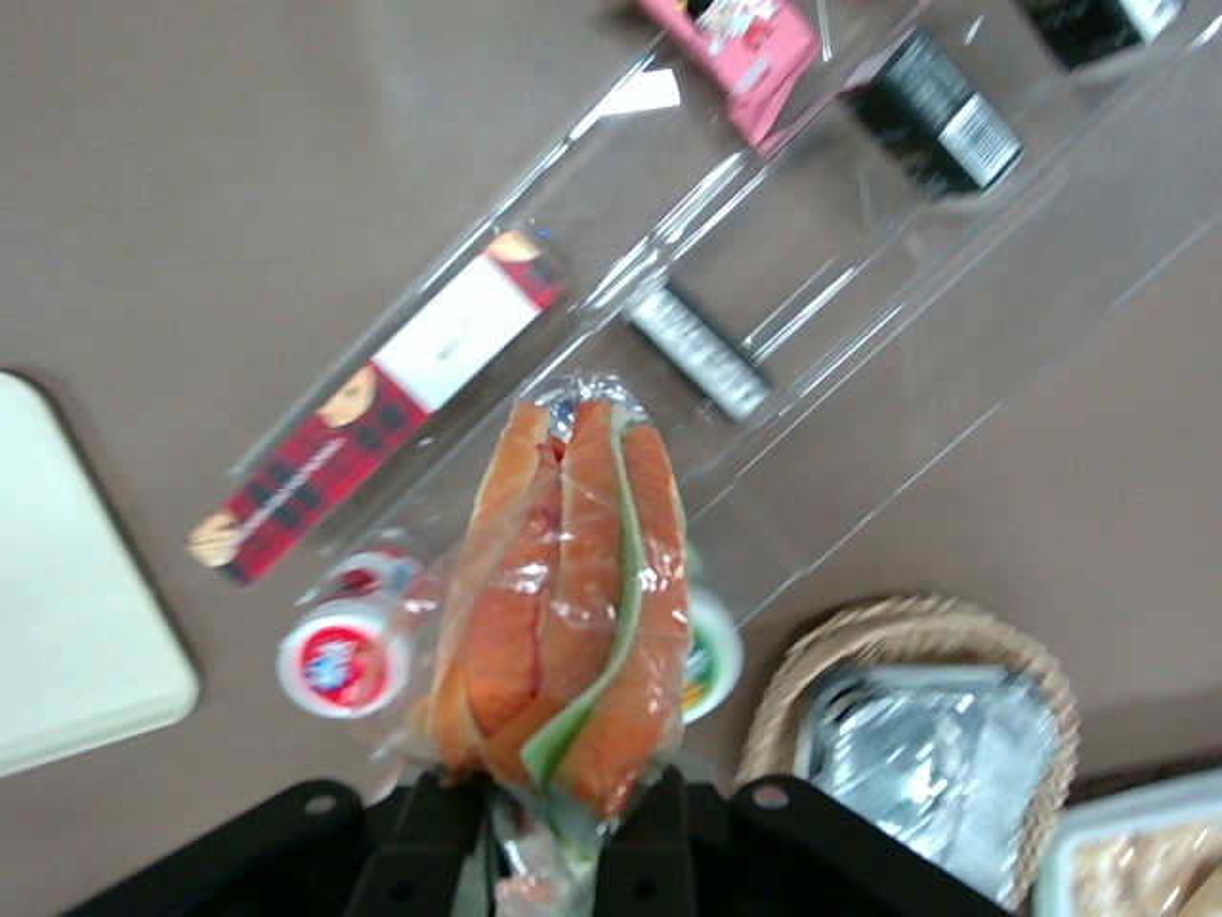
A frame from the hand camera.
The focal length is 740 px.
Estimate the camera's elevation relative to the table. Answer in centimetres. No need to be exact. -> 48
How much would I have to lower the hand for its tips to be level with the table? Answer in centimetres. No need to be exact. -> 34
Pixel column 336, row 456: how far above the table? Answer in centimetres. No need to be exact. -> 11
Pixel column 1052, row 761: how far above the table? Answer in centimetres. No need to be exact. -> 7
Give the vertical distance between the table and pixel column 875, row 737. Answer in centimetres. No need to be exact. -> 8
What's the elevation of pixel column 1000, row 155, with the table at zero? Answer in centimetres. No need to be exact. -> 14
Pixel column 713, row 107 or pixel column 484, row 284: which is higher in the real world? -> pixel column 484, row 284
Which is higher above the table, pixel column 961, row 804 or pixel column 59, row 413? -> pixel column 961, row 804
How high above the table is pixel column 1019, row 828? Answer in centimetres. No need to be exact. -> 8
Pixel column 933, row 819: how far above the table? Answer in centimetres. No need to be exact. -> 9
